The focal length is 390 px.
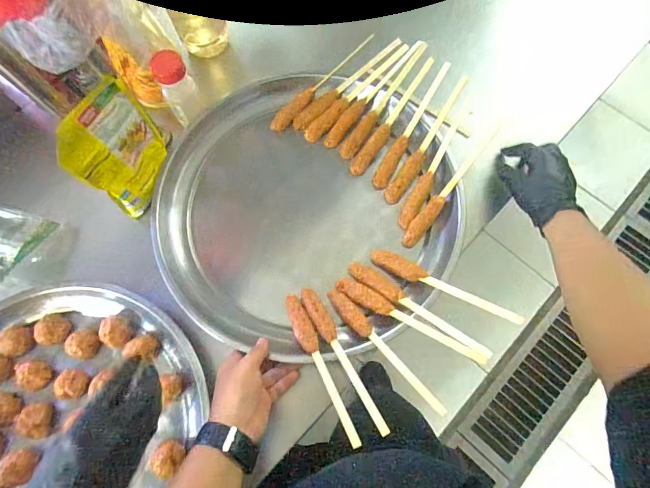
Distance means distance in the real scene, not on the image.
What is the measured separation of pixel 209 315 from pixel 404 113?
420mm

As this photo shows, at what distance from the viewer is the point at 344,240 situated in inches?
22.83

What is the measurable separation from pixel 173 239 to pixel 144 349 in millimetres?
154

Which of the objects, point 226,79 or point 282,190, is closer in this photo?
point 282,190

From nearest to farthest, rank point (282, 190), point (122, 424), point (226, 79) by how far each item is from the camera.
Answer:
point (122, 424), point (282, 190), point (226, 79)

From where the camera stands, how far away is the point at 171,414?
0.507 m

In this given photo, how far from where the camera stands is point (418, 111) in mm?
600

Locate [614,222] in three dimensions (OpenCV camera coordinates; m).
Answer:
(1.139, -0.083, 1.519)

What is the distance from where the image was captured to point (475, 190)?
0.636 metres

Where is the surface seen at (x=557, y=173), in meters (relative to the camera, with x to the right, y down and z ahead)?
(0.307, -0.093, 0.511)

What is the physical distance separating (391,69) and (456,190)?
0.737 feet

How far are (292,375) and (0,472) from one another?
37.5cm

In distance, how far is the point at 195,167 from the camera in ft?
1.919

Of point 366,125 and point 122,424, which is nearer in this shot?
point 122,424

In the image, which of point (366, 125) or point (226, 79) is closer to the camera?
point (366, 125)

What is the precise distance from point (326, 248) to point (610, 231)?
1.490 meters

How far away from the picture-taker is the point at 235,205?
59.1 centimetres

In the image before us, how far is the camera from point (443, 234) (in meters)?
0.550

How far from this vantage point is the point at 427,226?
1.843ft

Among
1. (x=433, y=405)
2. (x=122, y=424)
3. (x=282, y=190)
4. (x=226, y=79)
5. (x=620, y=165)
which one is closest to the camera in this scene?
(x=122, y=424)

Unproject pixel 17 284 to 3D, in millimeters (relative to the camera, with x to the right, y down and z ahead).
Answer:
(-428, 56, 536)

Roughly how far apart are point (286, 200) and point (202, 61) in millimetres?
318

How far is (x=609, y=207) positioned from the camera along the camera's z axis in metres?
1.531
